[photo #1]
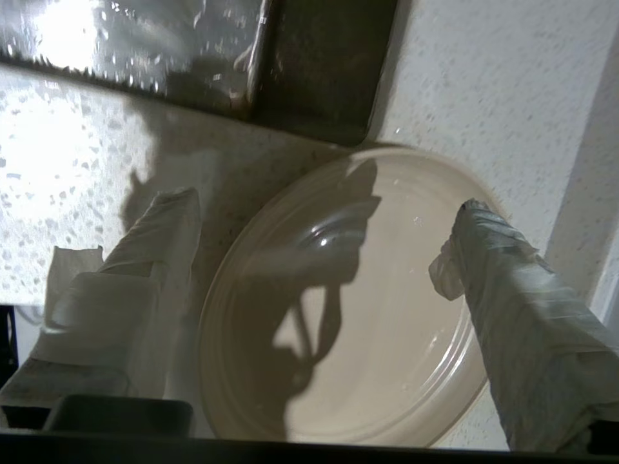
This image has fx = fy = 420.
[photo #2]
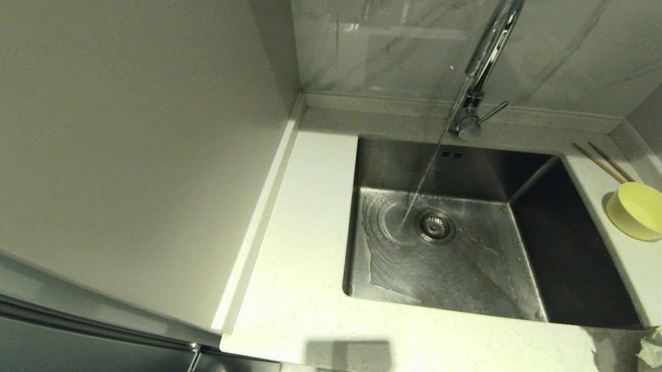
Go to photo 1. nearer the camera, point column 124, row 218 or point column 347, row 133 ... Point column 124, row 218
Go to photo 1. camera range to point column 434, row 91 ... 0.227 m
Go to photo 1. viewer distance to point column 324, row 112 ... 0.212 m
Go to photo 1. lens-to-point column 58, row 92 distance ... 0.166 m
